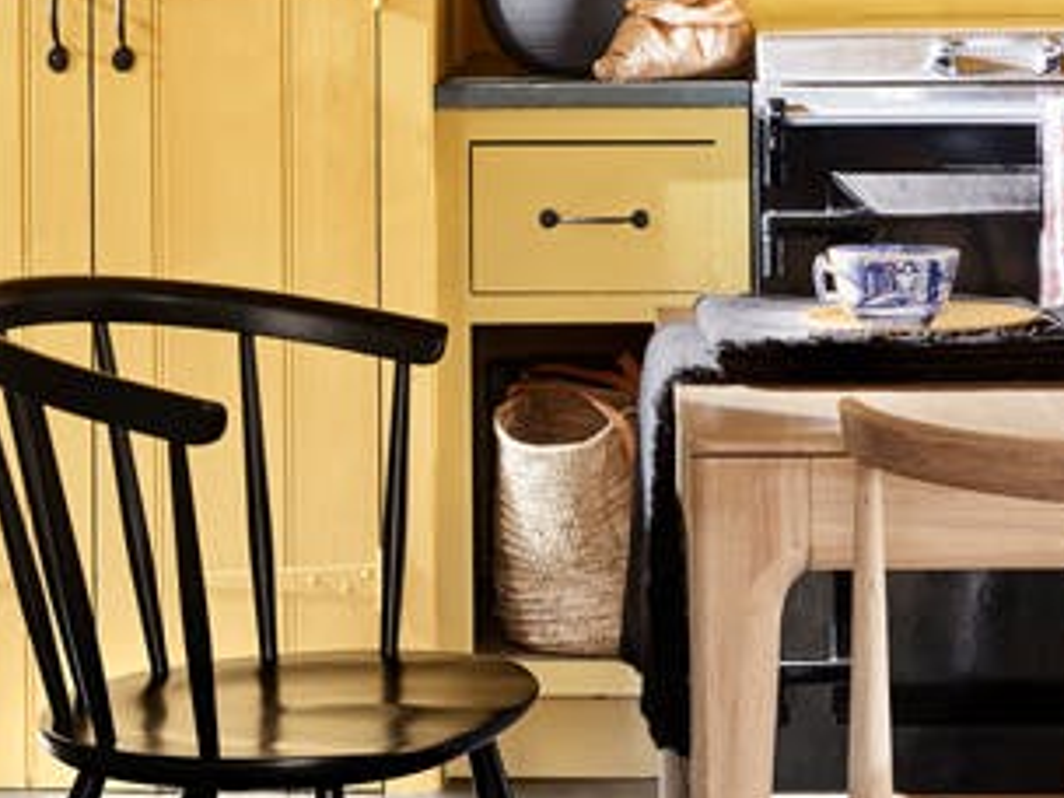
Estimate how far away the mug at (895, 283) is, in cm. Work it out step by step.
Opposite edges: (813, 280), (956, 285)
True size ≈ 13.2 cm
Size in the image = √((956 − 813)² + (285 − 280)²) = 143 px
Focal length ≈ 2960 px
Depth = focal length × true size ÷ size in the image = 2960 × 13.2 ÷ 143 = 273.2 cm
